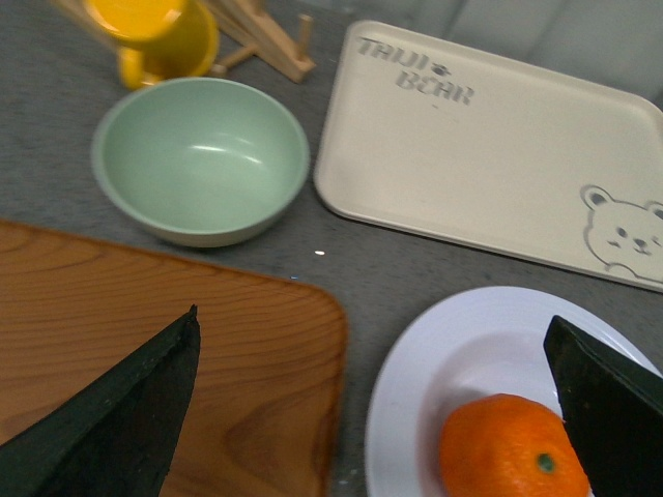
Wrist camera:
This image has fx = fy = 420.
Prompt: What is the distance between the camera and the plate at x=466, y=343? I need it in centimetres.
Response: 27.8 centimeters

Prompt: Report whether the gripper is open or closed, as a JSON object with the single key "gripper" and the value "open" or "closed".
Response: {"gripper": "open"}

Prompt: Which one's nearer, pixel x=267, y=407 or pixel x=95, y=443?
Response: pixel x=95, y=443

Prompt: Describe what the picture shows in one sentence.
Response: Between two dark gripper fingers, a grey surface holds a pale green bowl, a cream tray with a bear drawing, a wooden board and a white plate with a round orange object on it, with a yellow mug and a wooden rack behind.

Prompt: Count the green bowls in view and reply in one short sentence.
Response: There is one green bowl.

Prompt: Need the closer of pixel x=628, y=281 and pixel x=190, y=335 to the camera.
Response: pixel x=190, y=335

